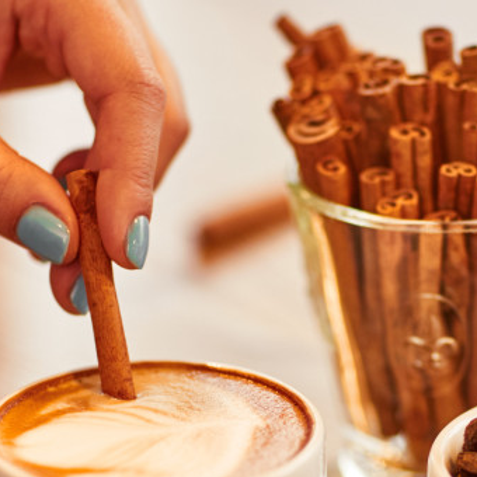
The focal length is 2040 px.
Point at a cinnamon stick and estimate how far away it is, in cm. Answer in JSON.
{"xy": [348, 302], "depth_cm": 61.9}
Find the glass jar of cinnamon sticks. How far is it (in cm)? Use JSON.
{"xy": [438, 240], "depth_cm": 58.8}
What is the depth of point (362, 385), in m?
0.632
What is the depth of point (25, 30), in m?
0.646
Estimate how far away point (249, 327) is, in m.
0.769
